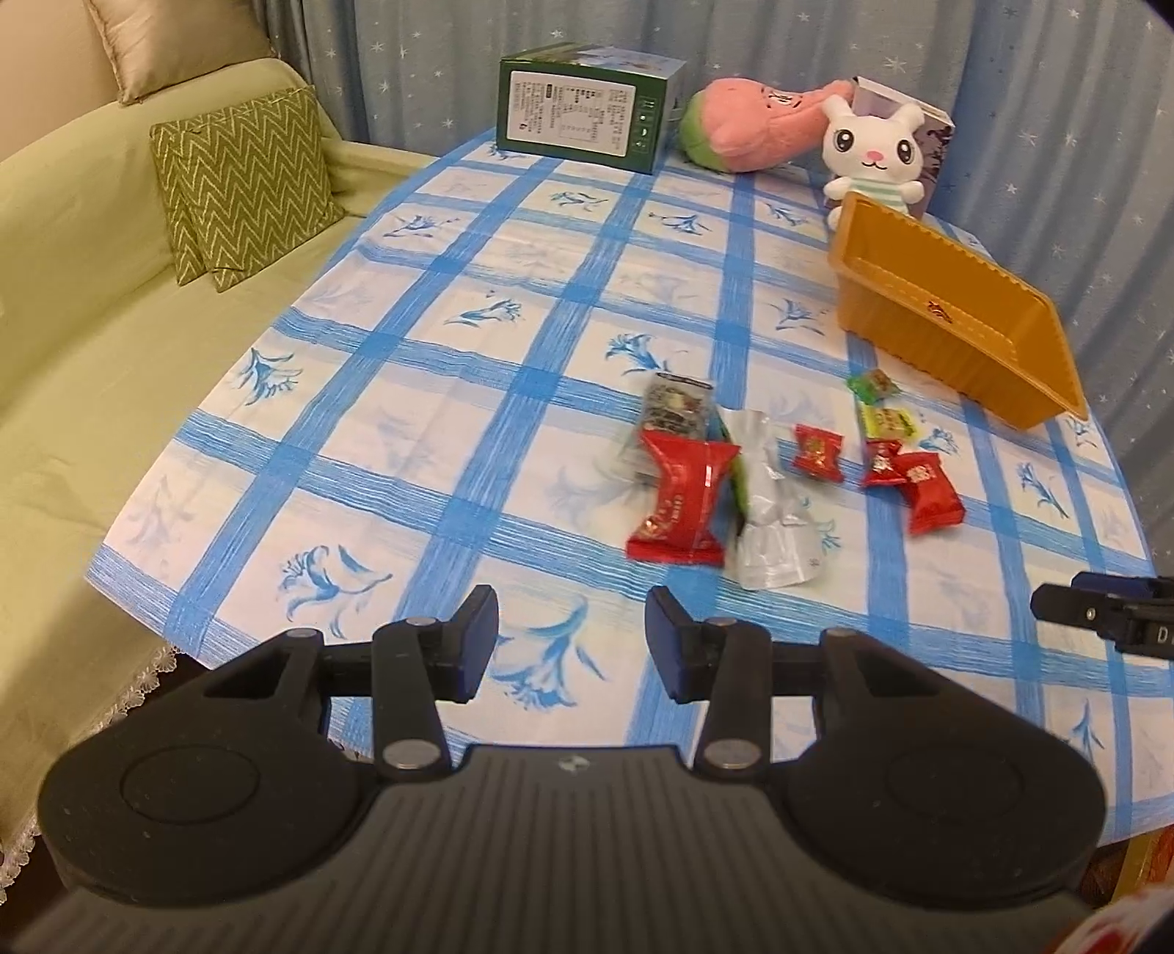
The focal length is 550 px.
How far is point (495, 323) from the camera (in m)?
0.385
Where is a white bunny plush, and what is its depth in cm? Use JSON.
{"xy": [874, 157], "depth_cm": 47.7}
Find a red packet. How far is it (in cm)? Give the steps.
Pixel: (674, 534)
Opposite edges: (673, 562), (690, 440)
Apparent span = sqrt((690 - 673)**2 + (562 - 440)**2) = 123 px
True span ~ 6.3 cm
Depth = focal length * true span / apparent span = 550 * 6.3 / 123 = 28.2 cm
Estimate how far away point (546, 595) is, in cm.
25.9
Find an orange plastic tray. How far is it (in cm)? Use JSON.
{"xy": [1017, 369], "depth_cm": 32.4}
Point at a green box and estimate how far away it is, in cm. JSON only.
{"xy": [569, 100], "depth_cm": 54.5}
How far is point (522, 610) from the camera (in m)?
0.253
